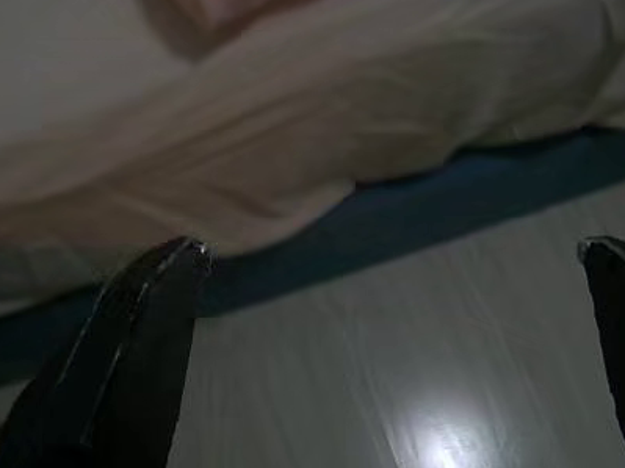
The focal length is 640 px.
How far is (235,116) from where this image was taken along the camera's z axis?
0.479 m

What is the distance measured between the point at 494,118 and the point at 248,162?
9.13 inches

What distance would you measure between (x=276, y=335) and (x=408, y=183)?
0.287 meters

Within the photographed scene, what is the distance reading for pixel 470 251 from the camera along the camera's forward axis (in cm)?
84.0

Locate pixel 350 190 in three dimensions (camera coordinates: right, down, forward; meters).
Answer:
(0.036, -0.042, 0.607)

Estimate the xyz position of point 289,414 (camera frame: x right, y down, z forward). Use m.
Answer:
(-0.027, 0.213, 0.784)

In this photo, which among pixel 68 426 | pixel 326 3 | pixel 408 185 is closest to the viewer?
pixel 68 426

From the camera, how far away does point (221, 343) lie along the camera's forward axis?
829 millimetres

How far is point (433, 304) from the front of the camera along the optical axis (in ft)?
2.694

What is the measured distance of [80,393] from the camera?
0.073 meters

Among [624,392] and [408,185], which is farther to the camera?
[408,185]

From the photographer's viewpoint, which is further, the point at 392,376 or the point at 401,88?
the point at 392,376

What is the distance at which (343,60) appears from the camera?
1.522ft

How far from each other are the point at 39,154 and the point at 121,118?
0.203 ft

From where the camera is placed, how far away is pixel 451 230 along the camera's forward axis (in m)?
0.796

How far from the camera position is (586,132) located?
66.0 cm

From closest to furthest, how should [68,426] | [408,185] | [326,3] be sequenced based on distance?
1. [68,426]
2. [326,3]
3. [408,185]

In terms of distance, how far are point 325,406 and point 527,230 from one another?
34.7 cm

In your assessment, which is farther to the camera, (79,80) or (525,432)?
(525,432)

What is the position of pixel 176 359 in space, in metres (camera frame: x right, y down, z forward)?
(-0.020, 0.018, 0.096)

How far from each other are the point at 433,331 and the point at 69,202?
0.489 meters

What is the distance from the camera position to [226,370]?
815mm

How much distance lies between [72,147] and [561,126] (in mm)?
448
